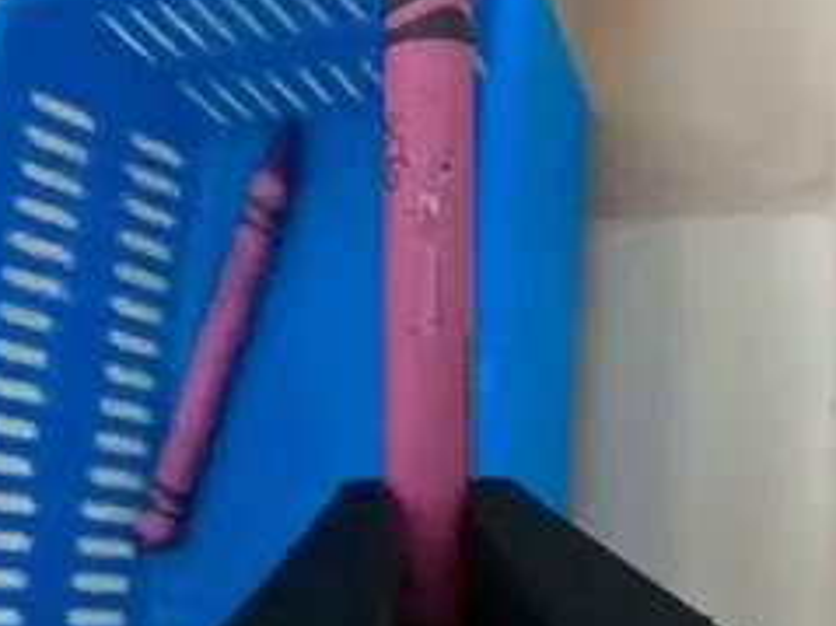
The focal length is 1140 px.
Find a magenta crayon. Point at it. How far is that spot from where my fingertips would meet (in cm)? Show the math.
Where the fingertips would meet: at (445, 522), depth ≈ 10.9 cm
Magenta crayon: at (222, 337), depth ≈ 22.3 cm
Ahead = object depth - fingertip depth = 22.3 - 10.9 = 11.4 cm
Right of the fingertips ≈ -3.3 cm
Down from the fingertips ≈ -1.7 cm
Distance = √(ahead² + right² + down²) = √(11.4² + (-3.3)² + (-1.7)²) = 12.0 cm
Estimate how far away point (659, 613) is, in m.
0.077
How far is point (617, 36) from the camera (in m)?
0.201
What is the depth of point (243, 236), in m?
0.225
